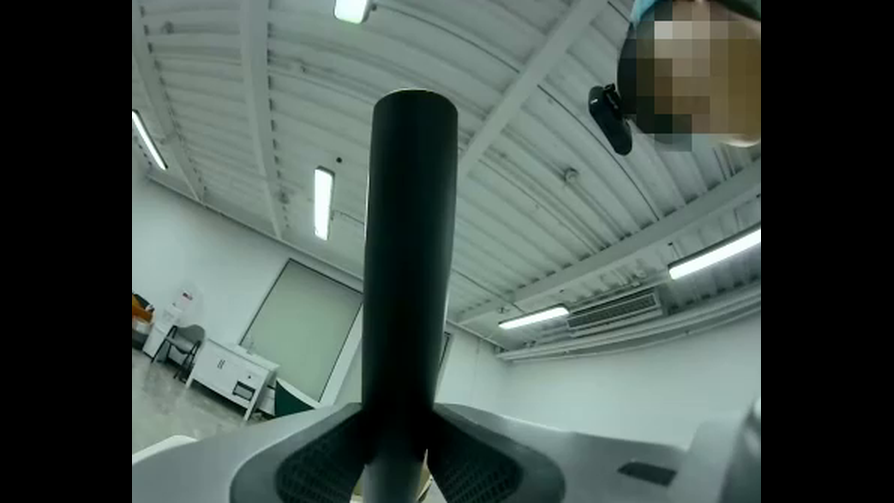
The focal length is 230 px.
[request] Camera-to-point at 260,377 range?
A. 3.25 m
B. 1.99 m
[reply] B.
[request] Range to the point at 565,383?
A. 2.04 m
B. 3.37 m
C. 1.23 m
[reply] B.
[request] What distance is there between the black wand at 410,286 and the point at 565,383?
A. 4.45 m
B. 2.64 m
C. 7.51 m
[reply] A.
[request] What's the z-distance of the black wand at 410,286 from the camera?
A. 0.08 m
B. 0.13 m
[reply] A.
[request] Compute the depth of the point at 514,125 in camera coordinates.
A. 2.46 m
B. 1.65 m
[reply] B.
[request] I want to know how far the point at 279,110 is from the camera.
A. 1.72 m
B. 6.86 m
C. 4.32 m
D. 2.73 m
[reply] A.
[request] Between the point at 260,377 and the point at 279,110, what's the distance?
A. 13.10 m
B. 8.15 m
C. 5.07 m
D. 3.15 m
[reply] D.
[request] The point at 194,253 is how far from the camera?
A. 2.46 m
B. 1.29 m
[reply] A.
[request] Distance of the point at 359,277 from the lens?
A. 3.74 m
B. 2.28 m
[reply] A.
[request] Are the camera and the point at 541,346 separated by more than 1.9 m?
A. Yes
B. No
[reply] A.
